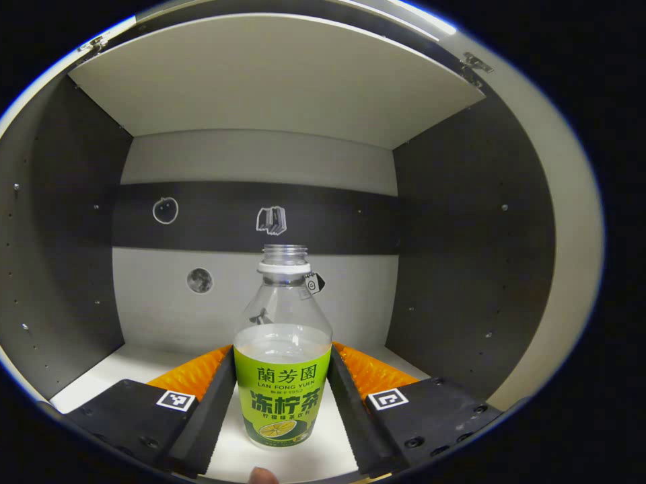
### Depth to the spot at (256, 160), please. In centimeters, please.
I'd estimate 19.1 centimeters.

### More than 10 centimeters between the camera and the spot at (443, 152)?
yep

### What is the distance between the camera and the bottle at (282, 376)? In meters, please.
Approximately 0.093 meters.

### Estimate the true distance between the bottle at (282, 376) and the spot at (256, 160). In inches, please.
Roughly 8.0 inches.

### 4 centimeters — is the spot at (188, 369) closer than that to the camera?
nope

